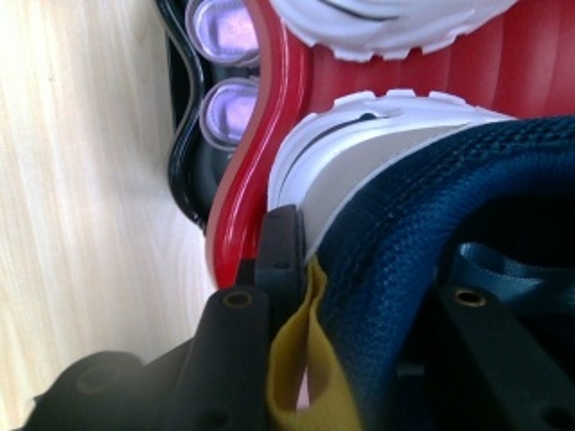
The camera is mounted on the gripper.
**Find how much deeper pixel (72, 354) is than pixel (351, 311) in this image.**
Approximately 0.397 m.

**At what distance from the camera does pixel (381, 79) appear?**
Approximately 0.151 m.

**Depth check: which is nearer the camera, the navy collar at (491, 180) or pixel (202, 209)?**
The navy collar at (491, 180).

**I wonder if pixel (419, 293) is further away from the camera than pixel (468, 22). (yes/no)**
No.

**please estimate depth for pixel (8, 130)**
Approximately 0.392 m.

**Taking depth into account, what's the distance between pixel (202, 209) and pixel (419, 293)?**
Approximately 0.324 m.

